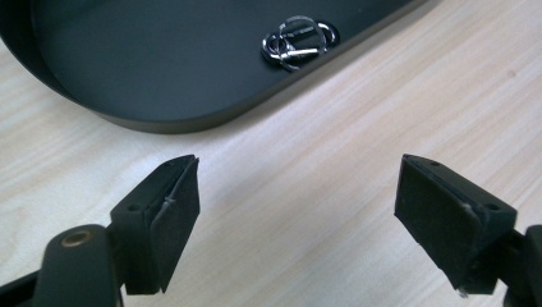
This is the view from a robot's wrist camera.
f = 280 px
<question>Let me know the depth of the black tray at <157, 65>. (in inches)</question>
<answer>6.3</answer>
